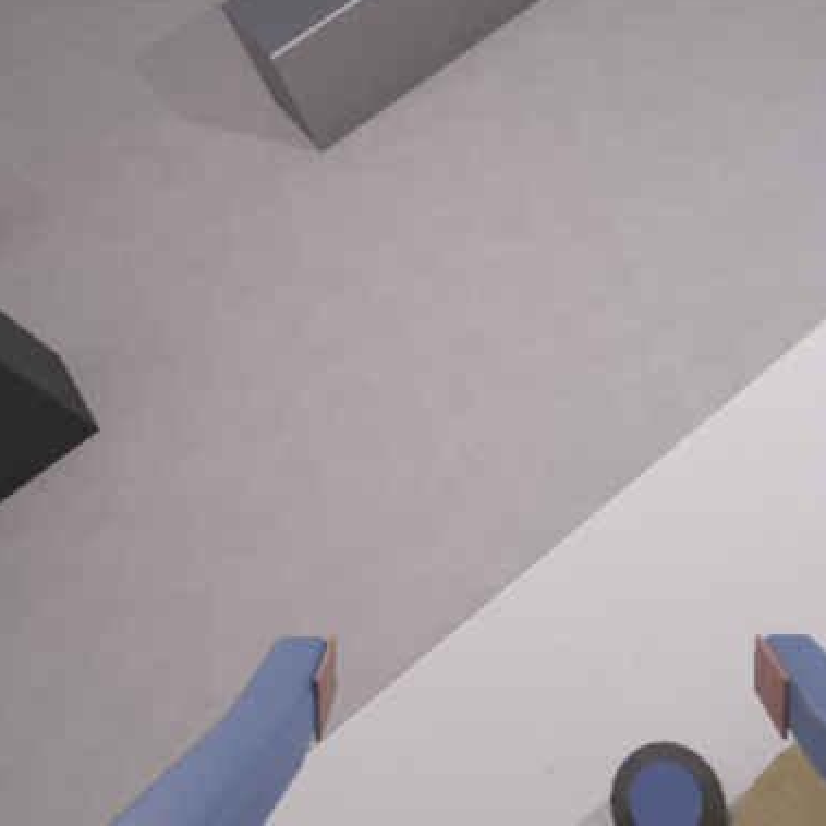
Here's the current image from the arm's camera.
Could you work out the full three-part move from my fingertips to the bottle? No need to be exact. Approximately 7 cm to the right, 17 cm down and 22 cm forward.
How far must the jaws travel forward to reach the level of point (698, 698)? No need to be exact. Estimated 36 cm.
How far does the arm still need to advance before the fingertips are even with point (779, 609)? No need to be exact. Estimated 38 cm.
is point (698, 698) more right than the gripper fingers
Answer yes or no. Yes.
Sideways distance, fingertips to point (779, 609)? No need to be exact. 16 cm to the right.
